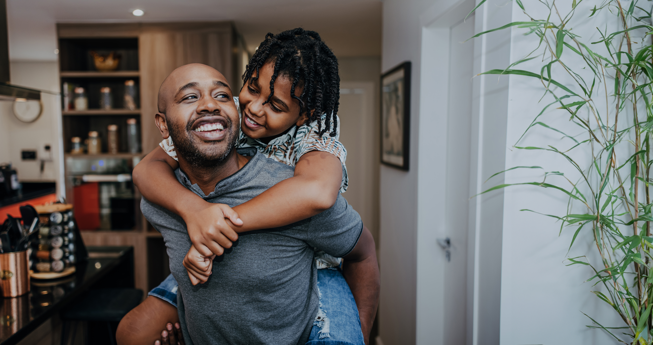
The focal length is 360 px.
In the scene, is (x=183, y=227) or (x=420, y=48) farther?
(x=420, y=48)

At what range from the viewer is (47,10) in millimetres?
2898

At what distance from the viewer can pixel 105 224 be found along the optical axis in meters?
3.29

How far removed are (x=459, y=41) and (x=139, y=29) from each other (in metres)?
2.70

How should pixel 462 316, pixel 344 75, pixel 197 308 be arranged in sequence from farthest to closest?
pixel 344 75 > pixel 462 316 > pixel 197 308

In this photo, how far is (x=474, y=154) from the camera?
1.34 metres

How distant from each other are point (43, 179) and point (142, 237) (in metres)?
3.23

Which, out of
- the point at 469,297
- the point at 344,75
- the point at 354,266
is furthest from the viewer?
the point at 344,75

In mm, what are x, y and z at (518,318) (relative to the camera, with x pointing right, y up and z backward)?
(635, -482, -1201)

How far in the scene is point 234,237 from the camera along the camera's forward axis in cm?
71

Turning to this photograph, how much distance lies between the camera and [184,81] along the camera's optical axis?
33.8 inches

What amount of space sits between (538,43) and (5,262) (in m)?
2.04

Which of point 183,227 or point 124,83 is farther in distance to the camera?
point 124,83

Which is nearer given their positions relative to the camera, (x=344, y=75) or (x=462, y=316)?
(x=462, y=316)

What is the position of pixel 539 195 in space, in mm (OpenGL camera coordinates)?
(686, -75, -1171)

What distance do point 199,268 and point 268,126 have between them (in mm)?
428

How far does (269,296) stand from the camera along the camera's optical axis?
0.80 meters

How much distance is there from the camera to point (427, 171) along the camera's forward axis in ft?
6.29

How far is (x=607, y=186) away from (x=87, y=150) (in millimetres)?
3784

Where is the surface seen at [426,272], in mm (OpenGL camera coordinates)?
(544, -544, -1981)

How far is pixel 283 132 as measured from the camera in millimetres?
1102

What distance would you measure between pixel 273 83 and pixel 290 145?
208 millimetres

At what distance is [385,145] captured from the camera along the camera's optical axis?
263 cm
